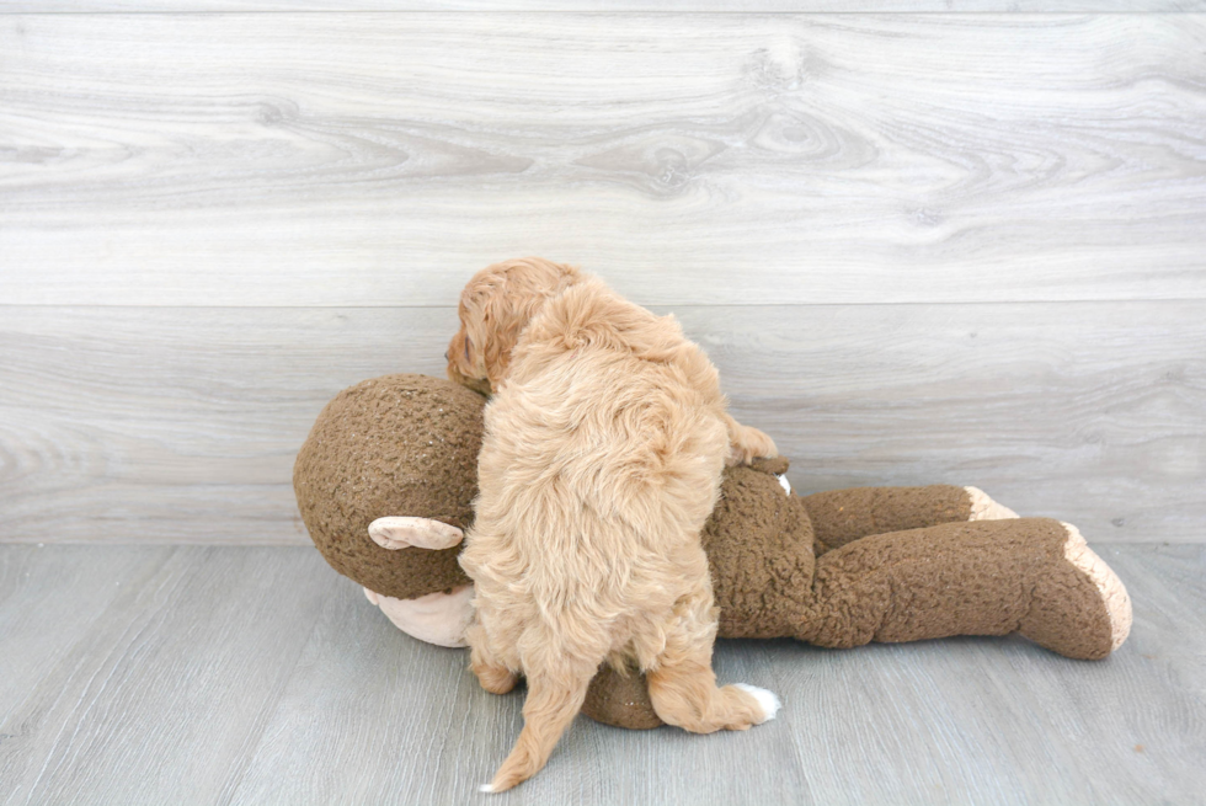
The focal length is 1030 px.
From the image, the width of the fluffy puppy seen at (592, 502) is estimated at 179 mm.
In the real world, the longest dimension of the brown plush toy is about 559 mm.
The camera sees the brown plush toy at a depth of 677 mm.
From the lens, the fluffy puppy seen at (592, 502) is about 590 mm away.
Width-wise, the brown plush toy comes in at 179 mm.
